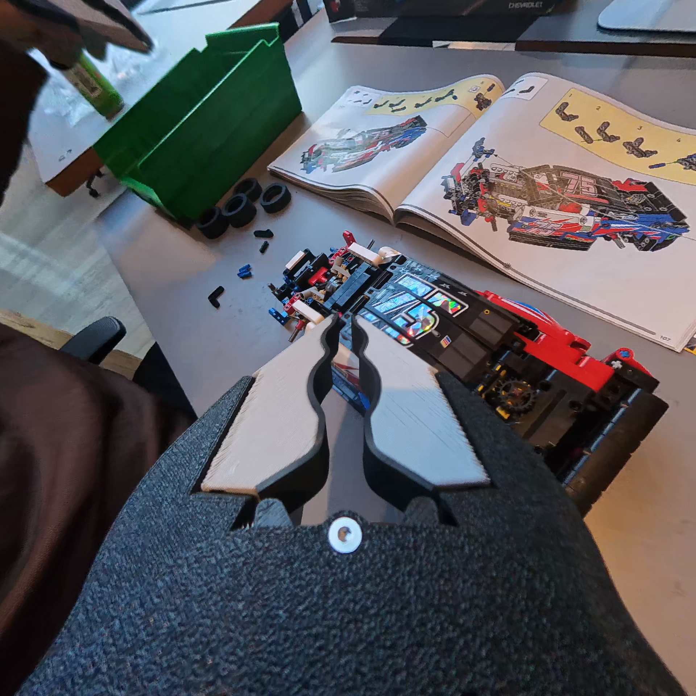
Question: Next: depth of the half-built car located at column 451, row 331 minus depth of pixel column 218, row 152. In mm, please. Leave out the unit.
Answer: -251

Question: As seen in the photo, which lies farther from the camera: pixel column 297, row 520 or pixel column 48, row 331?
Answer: pixel column 48, row 331

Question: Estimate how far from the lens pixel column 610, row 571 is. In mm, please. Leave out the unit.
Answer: 160

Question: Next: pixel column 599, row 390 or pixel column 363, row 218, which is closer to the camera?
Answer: pixel column 599, row 390

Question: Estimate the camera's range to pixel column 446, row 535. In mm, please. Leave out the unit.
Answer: 52

